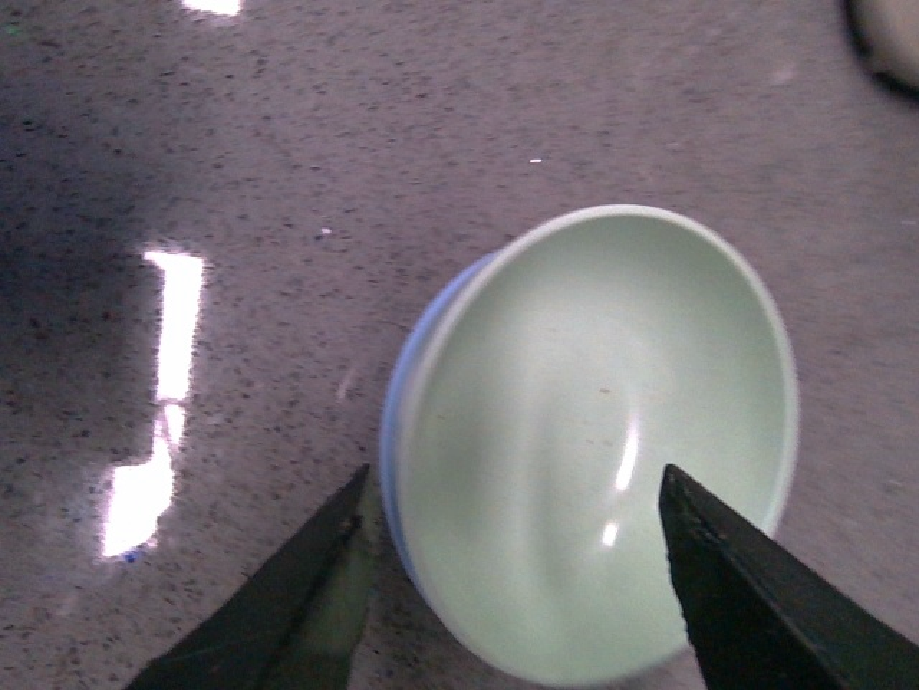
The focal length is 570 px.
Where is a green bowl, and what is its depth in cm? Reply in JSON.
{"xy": [613, 348], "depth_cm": 22.3}
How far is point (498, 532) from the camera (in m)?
0.200
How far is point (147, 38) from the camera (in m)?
0.193
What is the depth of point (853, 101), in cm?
31.6
